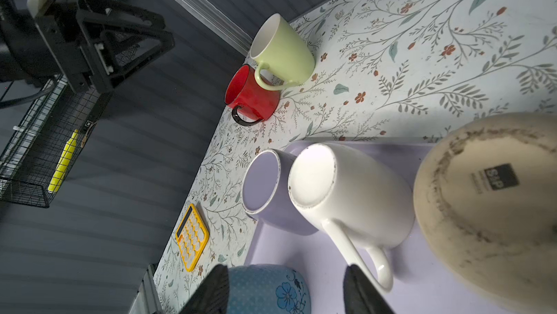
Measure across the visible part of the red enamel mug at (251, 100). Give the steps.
Actual span ≈ 11.5 cm
Edges: (230, 82), (270, 116)
Span in pixels = √((270 - 230)² + (116 - 82)²) = 52 px
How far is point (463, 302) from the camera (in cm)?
16.9
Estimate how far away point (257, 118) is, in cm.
49.4
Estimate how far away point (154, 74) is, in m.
0.683
